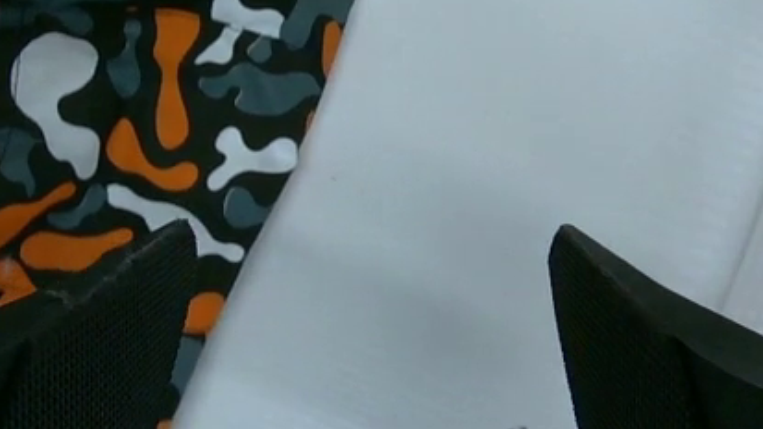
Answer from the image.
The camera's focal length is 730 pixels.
[INFO] the shorts at (13,41) depth: 0.276 metres
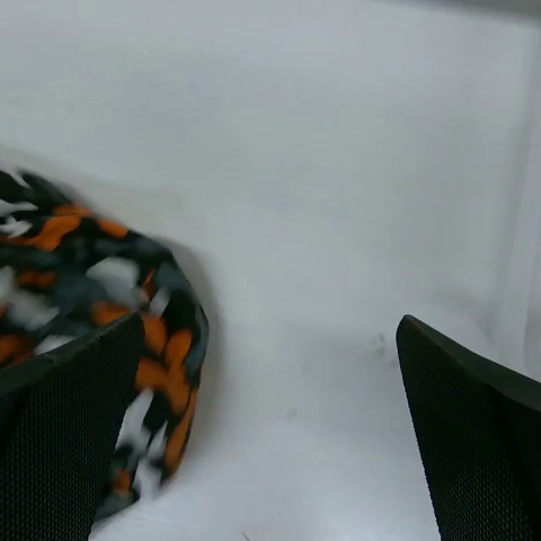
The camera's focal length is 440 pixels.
[INFO] the shorts at (51,254) depth: 0.323 metres
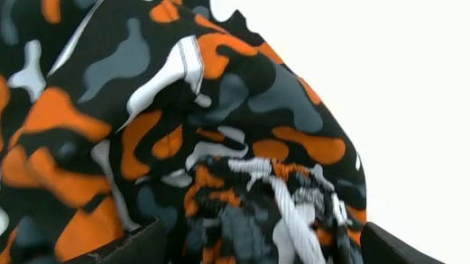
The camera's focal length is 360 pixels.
[INFO] the white drawstring at (297,241) depth: 0.165 metres
